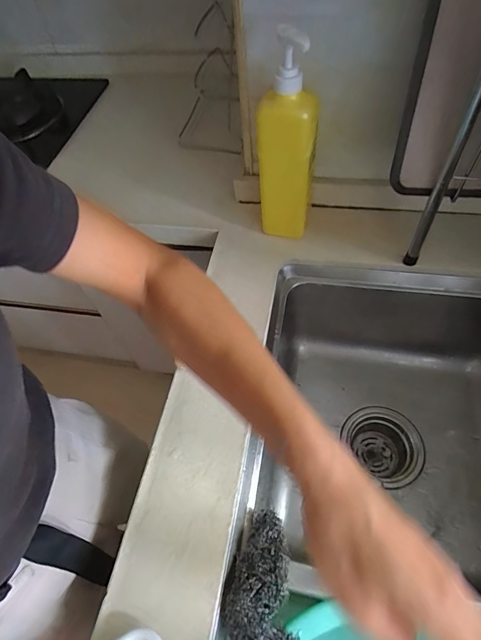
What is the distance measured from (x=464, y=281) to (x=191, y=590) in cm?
55.4

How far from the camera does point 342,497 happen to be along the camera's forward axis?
0.653 ft

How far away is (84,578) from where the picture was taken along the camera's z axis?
0.428 meters

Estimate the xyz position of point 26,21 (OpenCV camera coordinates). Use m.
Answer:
(-0.529, -0.737, 0.916)

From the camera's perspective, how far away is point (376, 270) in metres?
0.592

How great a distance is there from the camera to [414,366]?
706 mm

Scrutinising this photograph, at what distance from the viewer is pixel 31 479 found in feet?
1.029

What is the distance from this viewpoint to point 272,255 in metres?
0.619

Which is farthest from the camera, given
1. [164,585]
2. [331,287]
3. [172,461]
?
[331,287]

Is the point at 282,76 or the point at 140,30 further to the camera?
the point at 140,30

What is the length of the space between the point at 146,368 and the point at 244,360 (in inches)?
40.45

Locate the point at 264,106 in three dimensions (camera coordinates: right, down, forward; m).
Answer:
(0.030, -0.269, 0.467)

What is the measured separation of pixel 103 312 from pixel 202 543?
0.707 metres

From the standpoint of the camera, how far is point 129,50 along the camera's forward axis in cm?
90.5

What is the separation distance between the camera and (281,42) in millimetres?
413

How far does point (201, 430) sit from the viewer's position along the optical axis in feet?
1.516

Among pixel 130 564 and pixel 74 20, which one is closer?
pixel 130 564

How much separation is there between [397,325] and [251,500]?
39.4cm

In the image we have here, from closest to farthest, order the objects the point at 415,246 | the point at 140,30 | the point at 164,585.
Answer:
the point at 164,585 < the point at 415,246 < the point at 140,30

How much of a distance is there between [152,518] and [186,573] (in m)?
0.067

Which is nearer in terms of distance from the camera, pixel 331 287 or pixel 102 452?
pixel 102 452

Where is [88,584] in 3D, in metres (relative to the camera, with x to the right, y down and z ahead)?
(-0.180, 0.313, 0.438)

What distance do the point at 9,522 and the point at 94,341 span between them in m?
0.946
